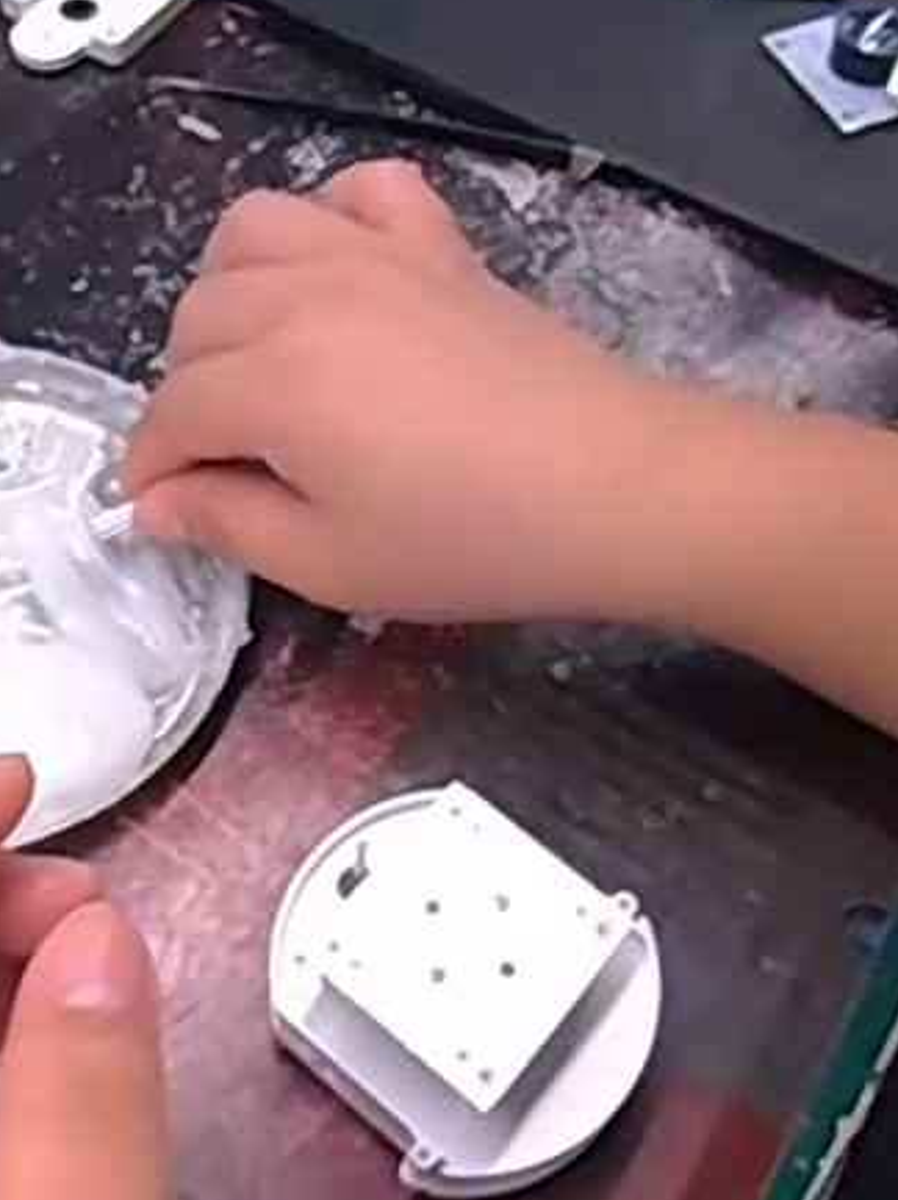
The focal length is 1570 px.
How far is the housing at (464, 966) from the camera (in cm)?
29.3
